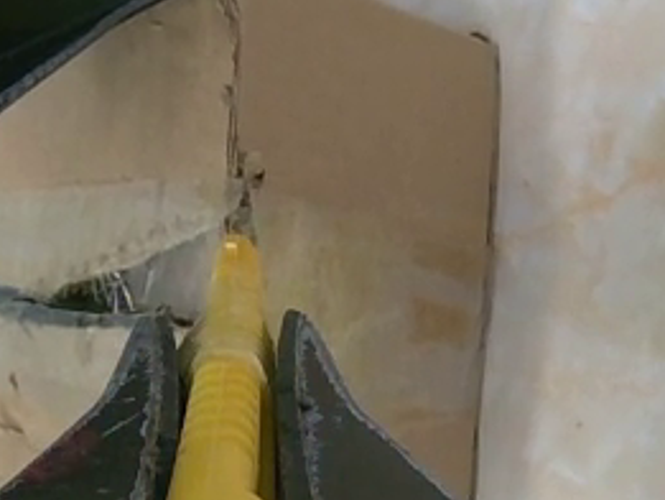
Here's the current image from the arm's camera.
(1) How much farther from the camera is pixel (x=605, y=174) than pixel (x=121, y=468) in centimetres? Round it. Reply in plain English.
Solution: Approximately 17 cm.
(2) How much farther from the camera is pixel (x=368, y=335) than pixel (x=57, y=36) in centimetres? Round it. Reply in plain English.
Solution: Approximately 5 cm.
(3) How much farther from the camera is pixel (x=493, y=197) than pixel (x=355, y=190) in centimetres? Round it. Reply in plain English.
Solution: Approximately 4 cm.
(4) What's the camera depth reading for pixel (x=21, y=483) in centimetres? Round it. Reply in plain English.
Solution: Its depth is about 9 cm.
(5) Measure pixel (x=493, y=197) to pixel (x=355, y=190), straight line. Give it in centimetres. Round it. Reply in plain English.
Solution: I get 6 cm.
